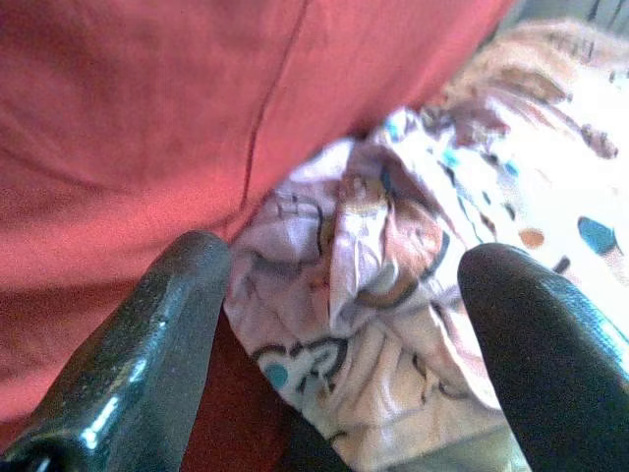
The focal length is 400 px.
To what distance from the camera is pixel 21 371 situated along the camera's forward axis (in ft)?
0.605

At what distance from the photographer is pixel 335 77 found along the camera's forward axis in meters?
0.281

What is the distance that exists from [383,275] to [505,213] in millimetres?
215

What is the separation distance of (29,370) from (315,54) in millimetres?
218

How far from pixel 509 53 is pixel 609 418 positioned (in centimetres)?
115.5

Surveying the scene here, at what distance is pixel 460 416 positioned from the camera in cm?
36.2

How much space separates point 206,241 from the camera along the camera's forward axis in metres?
0.093

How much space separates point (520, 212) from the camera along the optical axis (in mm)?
466

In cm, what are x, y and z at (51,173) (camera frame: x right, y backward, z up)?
(-8.7, -12.9, 2.0)

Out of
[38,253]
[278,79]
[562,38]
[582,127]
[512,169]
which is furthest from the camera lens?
[562,38]

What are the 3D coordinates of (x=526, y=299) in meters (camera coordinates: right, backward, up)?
(0.040, -0.075, -0.012)

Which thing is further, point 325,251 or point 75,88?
point 325,251

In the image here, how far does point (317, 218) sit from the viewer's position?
1.289ft

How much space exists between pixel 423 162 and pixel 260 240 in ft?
0.610

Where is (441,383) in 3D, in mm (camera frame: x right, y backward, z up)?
(117, -370, -138)

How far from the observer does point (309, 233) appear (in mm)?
385

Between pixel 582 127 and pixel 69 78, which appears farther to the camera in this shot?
pixel 582 127

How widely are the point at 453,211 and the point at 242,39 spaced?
297 millimetres

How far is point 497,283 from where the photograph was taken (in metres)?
0.085

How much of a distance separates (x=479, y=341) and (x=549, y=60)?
3.655 ft

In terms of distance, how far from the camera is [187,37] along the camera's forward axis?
0.436 feet

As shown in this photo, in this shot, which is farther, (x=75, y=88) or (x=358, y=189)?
(x=358, y=189)

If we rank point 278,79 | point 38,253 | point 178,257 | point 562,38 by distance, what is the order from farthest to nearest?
point 562,38
point 278,79
point 38,253
point 178,257
